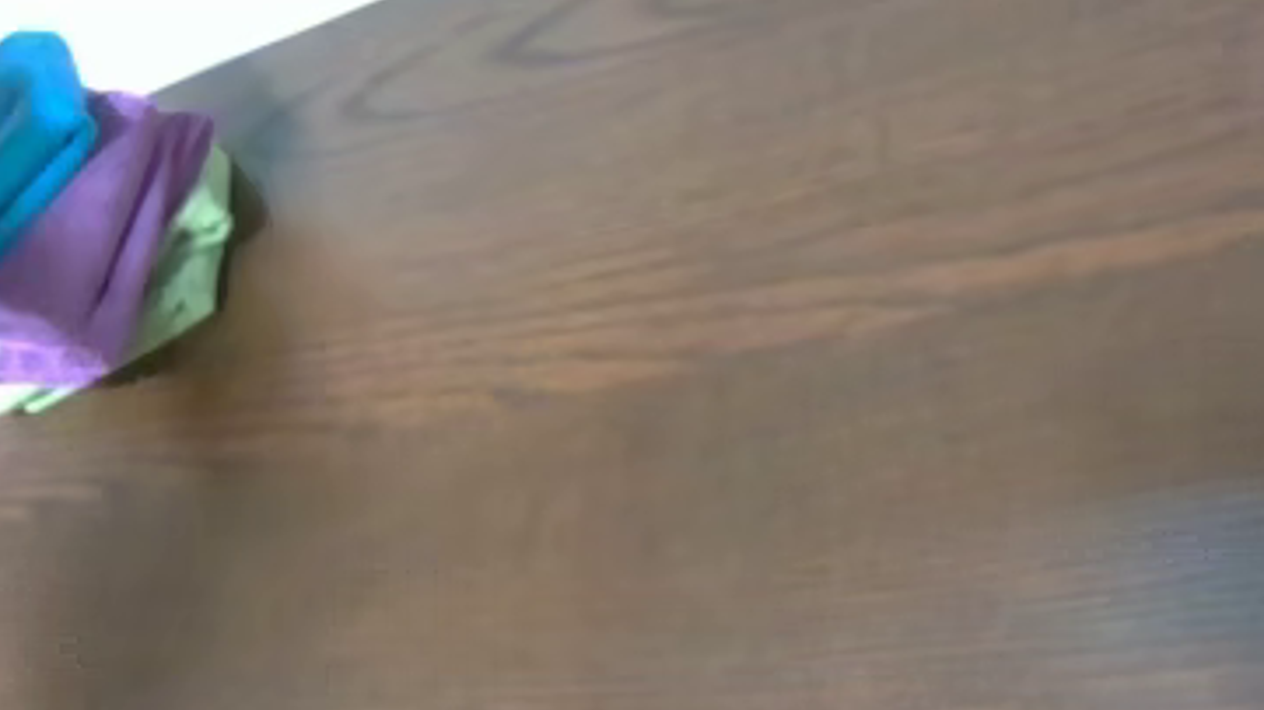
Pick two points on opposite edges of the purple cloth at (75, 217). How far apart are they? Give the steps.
Actual size ≈ 16.5 cm
Edge pixels: (10, 383), (124, 97)
Size in pixels = √((124 − 10)² + (383 − 97)²) = 308 px
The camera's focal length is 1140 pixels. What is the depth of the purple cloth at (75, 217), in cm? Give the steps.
Depth = focal length × actual size / size in pixels = 1140 × 16.5 / 308 = 61.1 cm
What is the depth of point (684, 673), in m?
0.391
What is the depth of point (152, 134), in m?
0.595
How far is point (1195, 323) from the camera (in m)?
0.371
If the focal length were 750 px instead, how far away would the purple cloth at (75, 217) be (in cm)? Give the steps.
Depth = focal length × actual size / size in pixels = 750 × 16.5 / 308 = 40.2 cm
